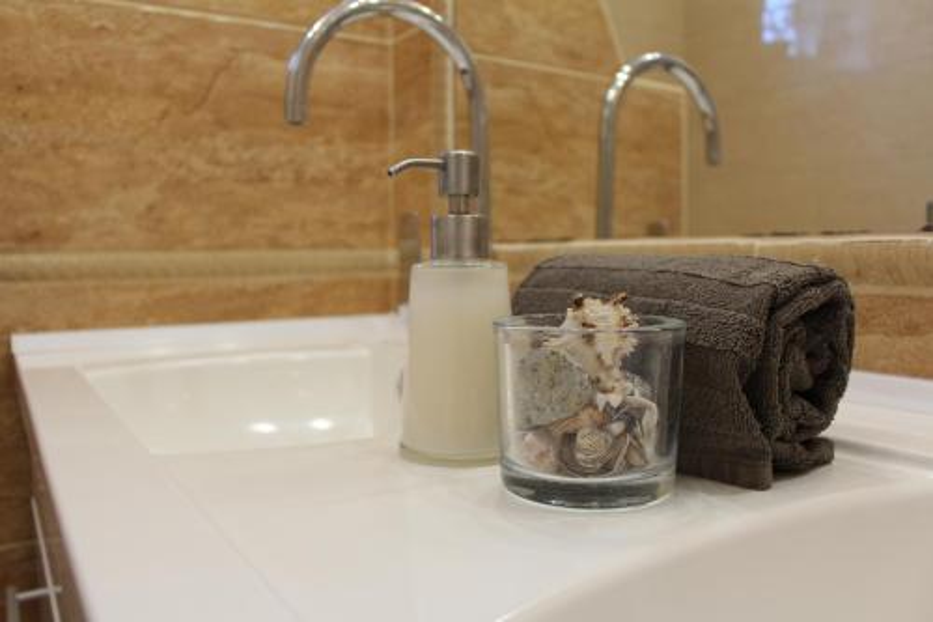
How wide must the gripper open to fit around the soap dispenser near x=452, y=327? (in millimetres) ~58 millimetres
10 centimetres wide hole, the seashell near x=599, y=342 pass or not yep
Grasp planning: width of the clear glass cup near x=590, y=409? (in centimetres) ~10.2 centimetres
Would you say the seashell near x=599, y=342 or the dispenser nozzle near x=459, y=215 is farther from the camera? the dispenser nozzle
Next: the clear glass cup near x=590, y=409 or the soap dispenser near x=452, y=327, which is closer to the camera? the clear glass cup
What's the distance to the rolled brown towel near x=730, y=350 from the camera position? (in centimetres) ~68.4 centimetres
